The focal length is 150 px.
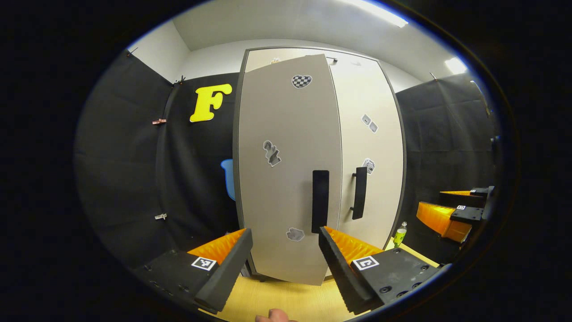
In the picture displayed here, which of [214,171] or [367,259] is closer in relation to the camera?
[367,259]

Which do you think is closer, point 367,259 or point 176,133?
point 367,259

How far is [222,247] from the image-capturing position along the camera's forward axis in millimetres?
94

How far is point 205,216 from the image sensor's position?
2.607 ft

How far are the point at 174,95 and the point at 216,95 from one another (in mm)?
381

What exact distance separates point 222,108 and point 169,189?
72.5cm

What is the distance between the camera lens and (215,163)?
0.83 meters

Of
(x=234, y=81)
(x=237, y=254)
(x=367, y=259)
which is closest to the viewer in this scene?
(x=367, y=259)

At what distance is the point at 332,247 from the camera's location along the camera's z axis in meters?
0.09

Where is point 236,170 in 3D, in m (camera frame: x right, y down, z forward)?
(-0.135, 0.026, 0.375)

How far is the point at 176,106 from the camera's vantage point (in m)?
0.74

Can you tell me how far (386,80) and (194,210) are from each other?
1280 mm

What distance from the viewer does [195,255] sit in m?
0.07

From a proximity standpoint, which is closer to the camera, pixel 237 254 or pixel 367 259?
pixel 367 259

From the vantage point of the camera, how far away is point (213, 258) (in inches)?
2.88

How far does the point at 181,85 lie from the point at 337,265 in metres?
1.34

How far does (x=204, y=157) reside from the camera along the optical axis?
0.81 meters

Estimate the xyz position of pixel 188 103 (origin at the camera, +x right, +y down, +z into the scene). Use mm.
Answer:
(-696, -483, 766)

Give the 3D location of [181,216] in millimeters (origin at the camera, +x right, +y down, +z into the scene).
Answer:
(-715, 421, 725)

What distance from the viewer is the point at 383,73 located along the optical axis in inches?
13.37

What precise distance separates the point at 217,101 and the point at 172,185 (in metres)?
0.72

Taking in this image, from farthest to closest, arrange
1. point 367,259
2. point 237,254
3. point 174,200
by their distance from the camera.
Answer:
point 174,200 → point 237,254 → point 367,259

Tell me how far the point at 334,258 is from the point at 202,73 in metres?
1.35
